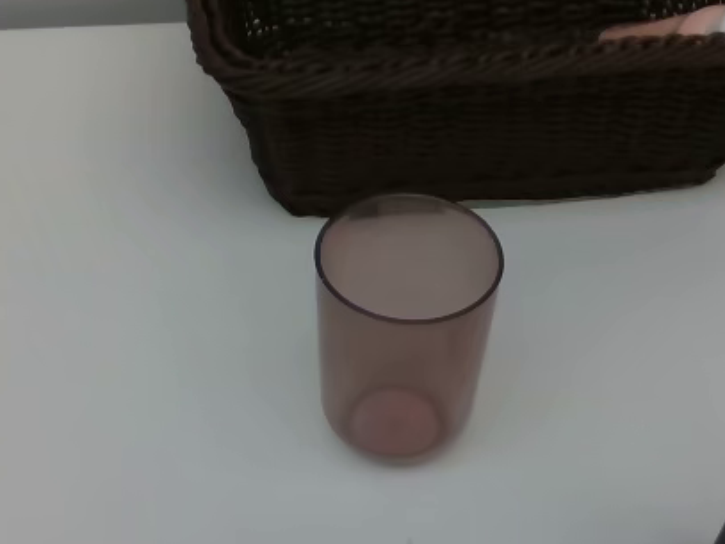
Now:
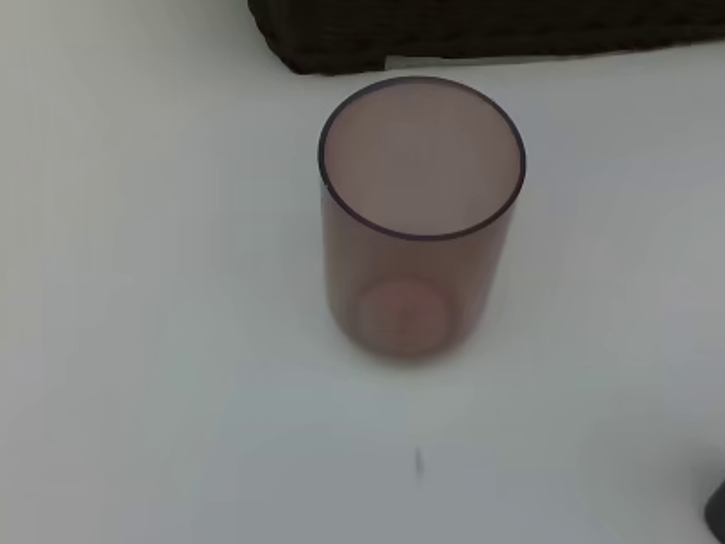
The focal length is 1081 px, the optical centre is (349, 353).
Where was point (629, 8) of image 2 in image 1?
[594, 155]
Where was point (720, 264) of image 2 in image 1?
[692, 377]
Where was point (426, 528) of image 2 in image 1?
out of view
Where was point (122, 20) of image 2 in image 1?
[136, 172]
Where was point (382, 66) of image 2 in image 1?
[372, 209]
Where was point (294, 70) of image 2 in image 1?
[292, 212]
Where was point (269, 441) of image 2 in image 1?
[267, 535]
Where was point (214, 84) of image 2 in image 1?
[219, 224]
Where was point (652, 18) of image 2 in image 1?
[616, 166]
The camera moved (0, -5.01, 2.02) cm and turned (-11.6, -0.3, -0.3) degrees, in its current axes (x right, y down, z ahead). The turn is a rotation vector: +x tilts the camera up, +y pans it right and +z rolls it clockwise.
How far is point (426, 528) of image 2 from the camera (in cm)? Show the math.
Same point in image 1: out of view, so can't triangulate
Depth by eye ≈ 40.2 cm
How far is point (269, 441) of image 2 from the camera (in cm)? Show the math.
Same point in image 1: (267, 535)
Lens distortion: small
With the camera's turn undone = (267, 535) rotated by (11.6, 0.3, 0.3) degrees = (273, 314)
Parallax in y = 314 - 441 = -127 px
Pixels from centre = 314 - 353 = -39 px
Depth = (focal length × move down - pixels from centre × move ahead) / parallax = (1081 × (-5.01) - (-39) × 2.02) / (-127) = (-5415.81 - (-78.78)) / (-127) = -5337.03 / (-127) = 42.0 cm
